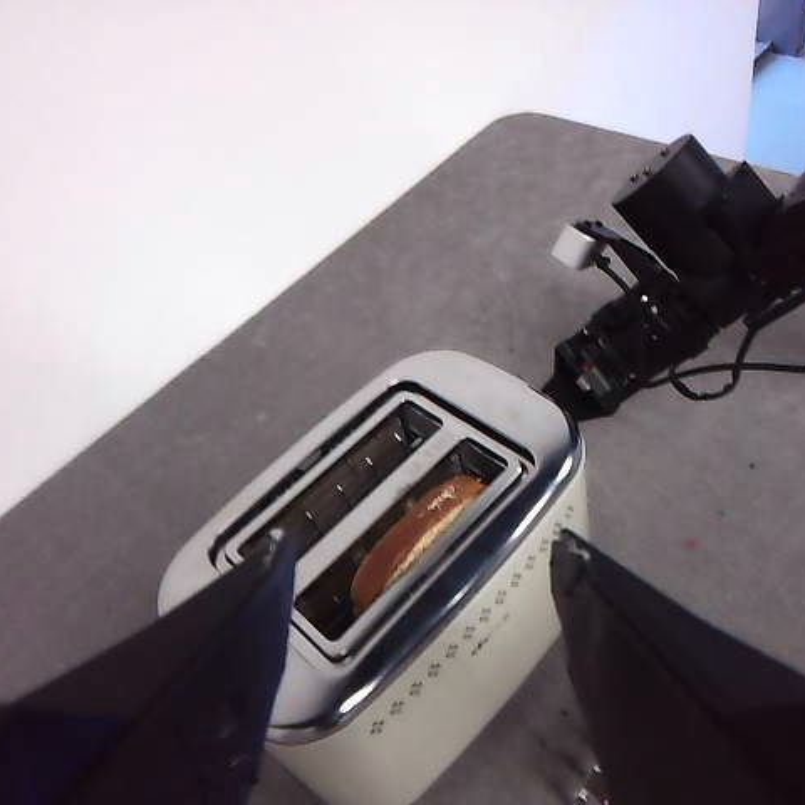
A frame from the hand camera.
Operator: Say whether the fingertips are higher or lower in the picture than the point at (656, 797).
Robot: higher
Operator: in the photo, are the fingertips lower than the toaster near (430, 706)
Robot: no
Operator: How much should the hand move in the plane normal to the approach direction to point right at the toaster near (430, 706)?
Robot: 2 mm to the right, 232 mm down
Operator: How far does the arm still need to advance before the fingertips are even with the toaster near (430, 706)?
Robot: 230 mm
